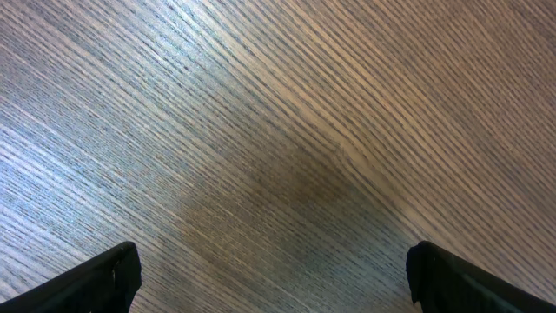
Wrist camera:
Estimate the distance between the camera and the spot at pixel (x=304, y=148). Answer: Approx. 0.120 m
Find the distance between the spot at pixel (x=17, y=52) and the camera. Answer: Approx. 0.108 m
Compute the depth of the spot at pixel (x=535, y=163) in camera coordinates. Answer: Approx. 0.129 m
Checking: how far is the spot at pixel (x=380, y=253) from my camera right now? Answer: Approx. 0.128 m
How much is the distance from the spot at pixel (x=17, y=52) to the spot at pixel (x=380, y=253)? Answer: Approx. 0.170 m
For this image, determine the depth of the spot at pixel (x=378, y=292). Answer: Approx. 0.131 m
What's the depth of the spot at pixel (x=252, y=235) in this frame? Answer: Approx. 0.123 m
